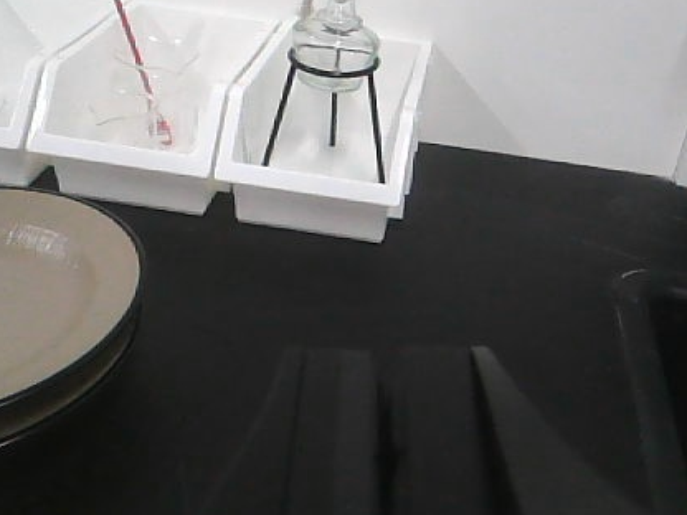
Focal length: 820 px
**Question:** Going by depth from the camera, is the spot at pixel (613, 108) the nearer one relative to the spot at pixel (76, 159)?
**Answer:** No.

**Question:** Any idea how far the spot at pixel (486, 20) is from the spot at pixel (172, 502), in cm? Use a full sentence.
**Answer:** The spot at pixel (486, 20) and the spot at pixel (172, 502) sit about 53.8 centimeters from each other.

**Question:** Depth comparison between the spot at pixel (405, 423) and the spot at pixel (212, 471): which is farther? Use a full sentence.
**Answer:** When the spot at pixel (405, 423) and the spot at pixel (212, 471) are compared by camera distance, the farther is the spot at pixel (212, 471).

**Question:** Is the spot at pixel (486, 20) at a shallower depth than the spot at pixel (23, 474)?
**Answer:** No.

**Question:** Measure the spot at pixel (212, 471) to the spot at pixel (613, 108), straight line. Give it in cm. Use a full sentence.
**Answer:** The real-world distance between the spot at pixel (212, 471) and the spot at pixel (613, 108) is approximately 55.0 centimeters.

**Question:** Tell me the distance from the viewpoint to the spot at pixel (172, 502). Give it in cm. Use a full sentence.
**Answer:** The spot at pixel (172, 502) has a depth from the camera of 48.0 centimeters.

**Question:** Please determine how far apart the spot at pixel (23, 474) and the spot at pixel (405, 423) are. Give it in cm. Use a full sentence.
**Answer:** The spot at pixel (23, 474) and the spot at pixel (405, 423) are 44.8 centimeters apart.

